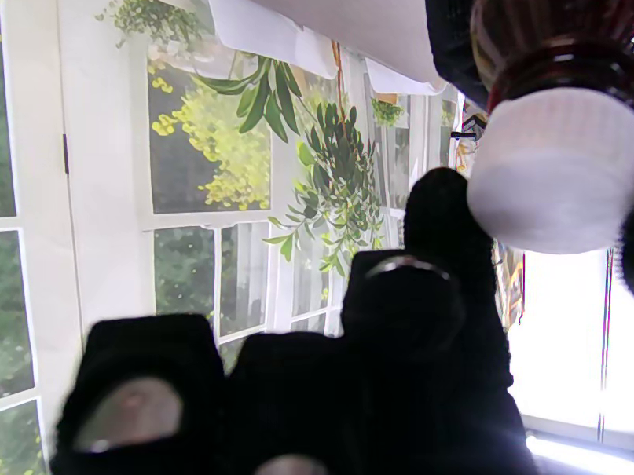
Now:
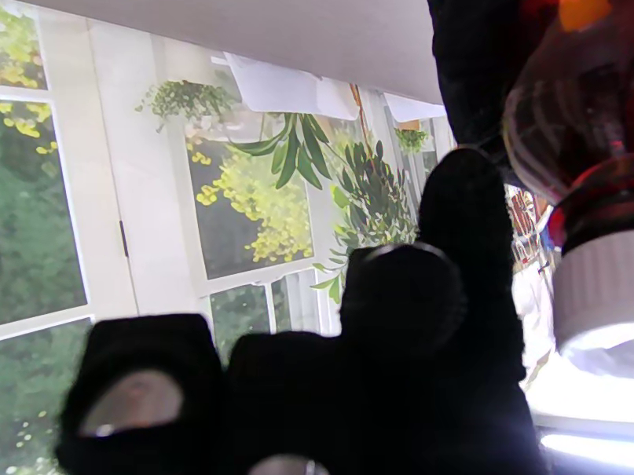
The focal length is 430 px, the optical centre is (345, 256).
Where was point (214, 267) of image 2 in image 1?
[162, 201]
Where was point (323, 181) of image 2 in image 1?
[290, 135]
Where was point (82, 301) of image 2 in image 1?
[10, 211]
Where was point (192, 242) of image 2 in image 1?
[141, 171]
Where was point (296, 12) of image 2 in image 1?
out of view
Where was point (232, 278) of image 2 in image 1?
[181, 216]
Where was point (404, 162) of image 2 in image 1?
[376, 133]
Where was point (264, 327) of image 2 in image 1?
[208, 273]
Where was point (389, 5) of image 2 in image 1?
out of view
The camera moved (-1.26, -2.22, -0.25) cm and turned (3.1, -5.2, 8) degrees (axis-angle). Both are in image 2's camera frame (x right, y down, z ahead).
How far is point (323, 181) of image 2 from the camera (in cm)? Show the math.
Same point in image 1: (290, 135)
Lens distortion: small
Corrected for the turn = (290, 135) rotated by (-3.1, 5.2, -8) degrees = (315, 167)
Disparity in y = 167 − 181 = -14 px
Pixels from centre = 167 − 256 = -89 px
Depth = (focal length × move down − pixels from centre × move ahead) ÷ disparity = (430 × (-2.22) − (-89) × (-0.25)) ÷ (-14) = (-954.6 − 22.25) ÷ (-14) = -976.85 ÷ (-14) = 69.8 cm
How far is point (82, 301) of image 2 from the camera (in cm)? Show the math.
Same point in image 1: (10, 211)
Lens distortion: small
Corrected for the turn = (10, 211) rotated by (-3.1, 5.2, -8) degrees = (68, 278)
Disparity in y = 278 − 301 = -23 px
Pixels from centre = 278 − 256 = 22 px
Depth = (focal length × move down − pixels from centre × move ahead) ÷ disparity = (430 × (-2.22) − 22 × (-0.25)) ÷ (-23) = (-954.6 − (-5.5)) ÷ (-23) = -949.1 ÷ (-23) = 41.3 cm
